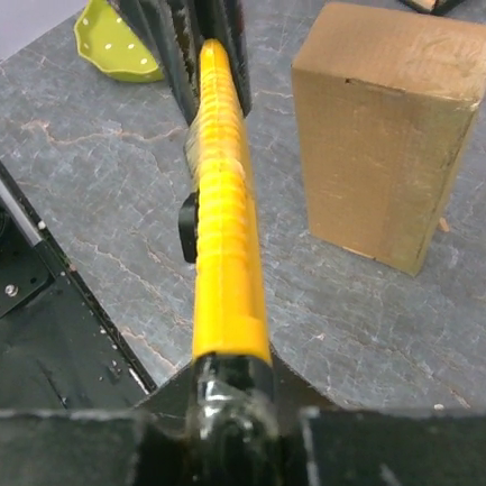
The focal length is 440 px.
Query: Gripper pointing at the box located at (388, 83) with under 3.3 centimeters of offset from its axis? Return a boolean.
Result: false
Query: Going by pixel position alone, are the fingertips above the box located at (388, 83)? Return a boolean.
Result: false
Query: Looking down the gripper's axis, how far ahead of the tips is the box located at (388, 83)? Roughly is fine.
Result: 12 centimeters
